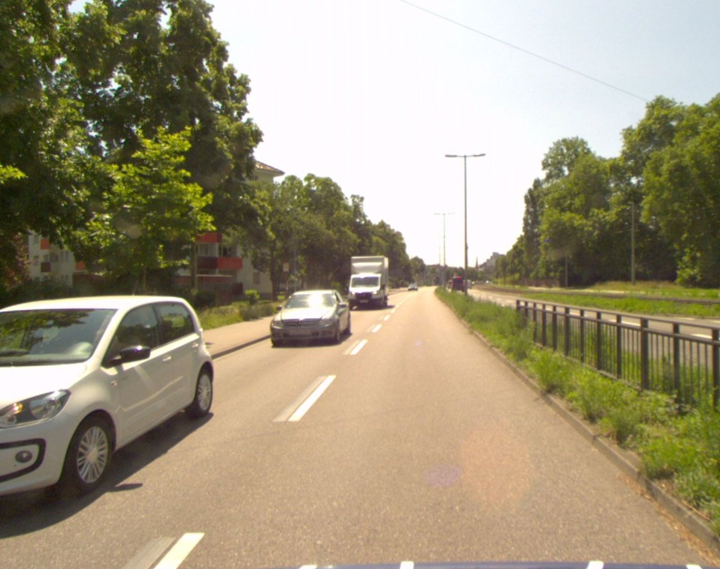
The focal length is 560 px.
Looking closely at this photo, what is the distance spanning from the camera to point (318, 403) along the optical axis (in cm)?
798

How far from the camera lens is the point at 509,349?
34.2 feet

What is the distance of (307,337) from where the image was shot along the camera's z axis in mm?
14364

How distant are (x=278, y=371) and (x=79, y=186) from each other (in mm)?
9664

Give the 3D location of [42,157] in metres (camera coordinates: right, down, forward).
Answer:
(-8.34, -3.35, 15.62)

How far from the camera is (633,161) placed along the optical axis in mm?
74471

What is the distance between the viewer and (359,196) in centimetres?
7535

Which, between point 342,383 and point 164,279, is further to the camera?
point 164,279

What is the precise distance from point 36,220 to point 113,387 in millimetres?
13237

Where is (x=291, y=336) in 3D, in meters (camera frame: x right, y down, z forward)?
(-1.71, 1.33, 14.47)

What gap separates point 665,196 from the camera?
5414 cm

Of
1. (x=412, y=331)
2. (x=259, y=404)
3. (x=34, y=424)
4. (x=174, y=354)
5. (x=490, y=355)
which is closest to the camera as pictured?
(x=34, y=424)

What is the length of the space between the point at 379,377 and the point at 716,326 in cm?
1356

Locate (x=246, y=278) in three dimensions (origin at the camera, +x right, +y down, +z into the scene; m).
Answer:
(-12.00, -0.59, 61.52)

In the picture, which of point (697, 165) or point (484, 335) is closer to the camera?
point (484, 335)

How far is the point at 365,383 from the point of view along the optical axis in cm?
929

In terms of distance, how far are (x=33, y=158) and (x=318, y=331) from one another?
29.7 ft

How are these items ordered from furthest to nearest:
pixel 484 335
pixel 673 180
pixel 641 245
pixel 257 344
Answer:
pixel 641 245 > pixel 673 180 > pixel 257 344 > pixel 484 335

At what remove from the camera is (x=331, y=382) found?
376 inches

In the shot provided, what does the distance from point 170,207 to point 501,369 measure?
34.9 feet

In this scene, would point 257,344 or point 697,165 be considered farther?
point 697,165

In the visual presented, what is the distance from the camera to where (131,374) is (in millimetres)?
5255

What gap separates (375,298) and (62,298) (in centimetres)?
1772
